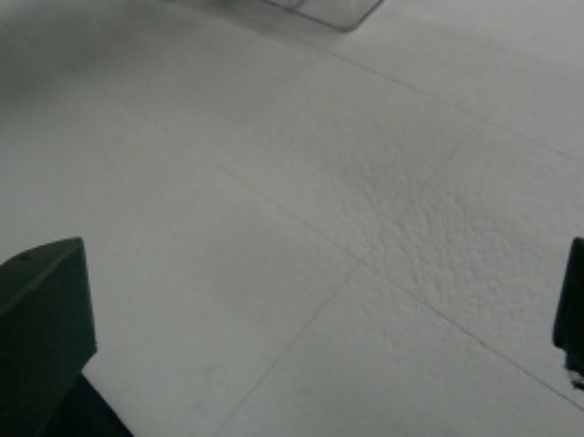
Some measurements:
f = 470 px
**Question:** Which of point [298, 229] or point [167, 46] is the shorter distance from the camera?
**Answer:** point [298, 229]

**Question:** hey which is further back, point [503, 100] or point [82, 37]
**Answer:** point [82, 37]

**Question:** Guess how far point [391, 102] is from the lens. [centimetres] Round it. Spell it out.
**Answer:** twenty-four centimetres

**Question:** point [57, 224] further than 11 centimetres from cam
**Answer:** yes

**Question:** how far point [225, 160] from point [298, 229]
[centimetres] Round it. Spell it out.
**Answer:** six centimetres

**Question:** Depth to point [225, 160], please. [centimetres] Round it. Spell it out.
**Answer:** twenty-three centimetres

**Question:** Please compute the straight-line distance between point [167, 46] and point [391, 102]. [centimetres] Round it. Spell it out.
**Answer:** fifteen centimetres

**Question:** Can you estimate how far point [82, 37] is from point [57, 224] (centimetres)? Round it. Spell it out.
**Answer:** fifteen centimetres

